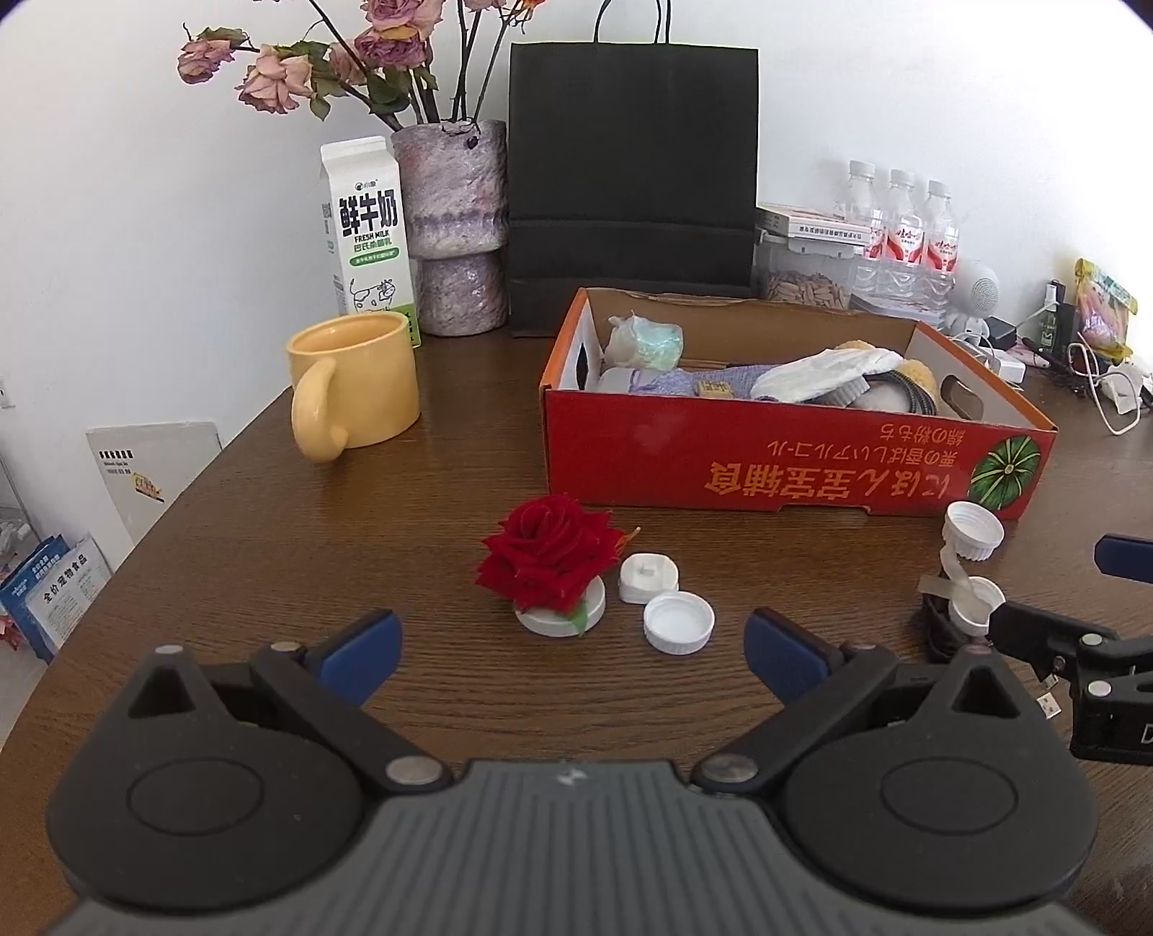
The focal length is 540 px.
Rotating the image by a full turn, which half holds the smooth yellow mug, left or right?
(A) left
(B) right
(A)
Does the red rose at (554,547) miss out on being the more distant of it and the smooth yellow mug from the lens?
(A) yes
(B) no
(A)
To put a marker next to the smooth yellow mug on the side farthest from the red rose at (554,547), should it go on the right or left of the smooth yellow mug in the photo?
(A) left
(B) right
(A)
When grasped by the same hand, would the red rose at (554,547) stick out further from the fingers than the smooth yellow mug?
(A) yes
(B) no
(B)
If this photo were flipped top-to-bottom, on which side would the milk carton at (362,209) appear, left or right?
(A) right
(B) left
(B)
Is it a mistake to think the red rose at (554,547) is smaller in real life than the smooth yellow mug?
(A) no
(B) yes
(A)
